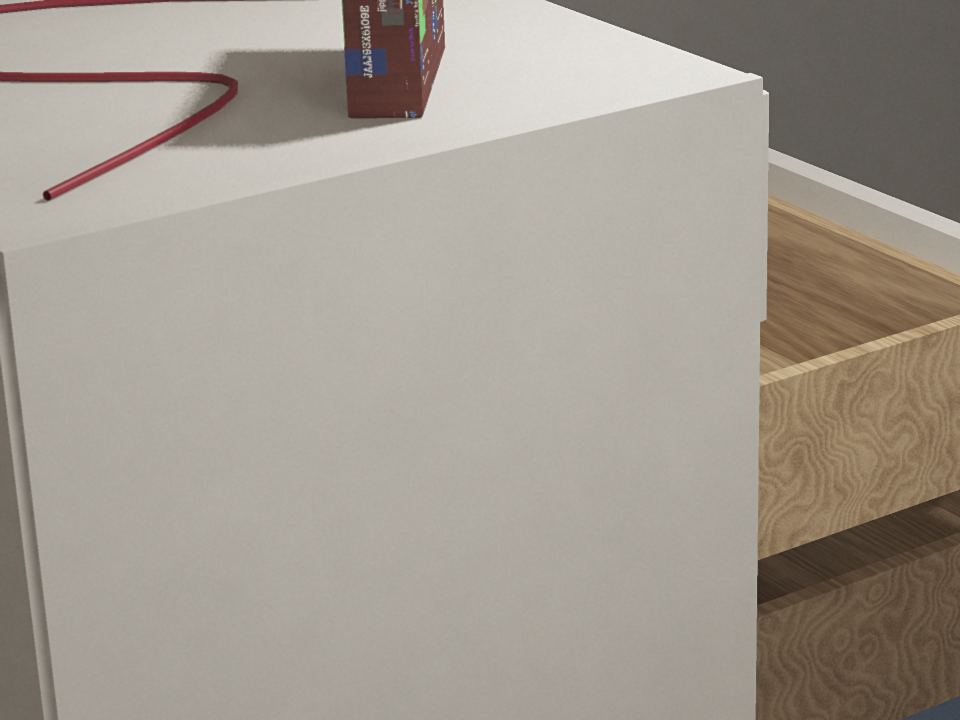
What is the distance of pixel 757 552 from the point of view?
0.948 metres

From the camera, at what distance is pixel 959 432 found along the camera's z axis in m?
1.008

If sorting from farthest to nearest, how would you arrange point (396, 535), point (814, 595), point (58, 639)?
point (814, 595) > point (396, 535) > point (58, 639)

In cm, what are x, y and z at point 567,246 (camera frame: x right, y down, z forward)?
(3.0, -3.9, 85.0)

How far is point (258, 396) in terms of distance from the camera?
80.1 cm

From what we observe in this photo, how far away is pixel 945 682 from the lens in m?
1.053

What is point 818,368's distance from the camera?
37.50 inches

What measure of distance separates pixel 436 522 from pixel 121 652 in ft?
0.399

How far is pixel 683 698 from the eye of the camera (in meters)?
0.952

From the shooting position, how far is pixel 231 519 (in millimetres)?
811

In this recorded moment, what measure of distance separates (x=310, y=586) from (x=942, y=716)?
696 mm

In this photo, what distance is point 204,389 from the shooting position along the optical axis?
78.9 centimetres

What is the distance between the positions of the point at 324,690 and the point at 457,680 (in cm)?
5.6

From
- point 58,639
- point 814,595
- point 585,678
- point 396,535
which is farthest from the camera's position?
point 814,595

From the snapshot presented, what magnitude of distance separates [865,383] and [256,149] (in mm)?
282

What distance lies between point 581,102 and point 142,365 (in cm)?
18.7

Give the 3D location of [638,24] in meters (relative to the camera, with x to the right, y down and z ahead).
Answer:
(0.113, -0.239, 1.756)

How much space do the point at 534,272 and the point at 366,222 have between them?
0.072 meters

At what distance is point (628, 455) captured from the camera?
0.896 m

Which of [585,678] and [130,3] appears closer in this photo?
[585,678]

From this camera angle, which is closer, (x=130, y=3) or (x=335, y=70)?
(x=335, y=70)

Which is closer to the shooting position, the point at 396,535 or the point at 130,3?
the point at 396,535

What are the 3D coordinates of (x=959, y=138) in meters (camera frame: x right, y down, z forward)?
(0.399, -0.184, 2.049)
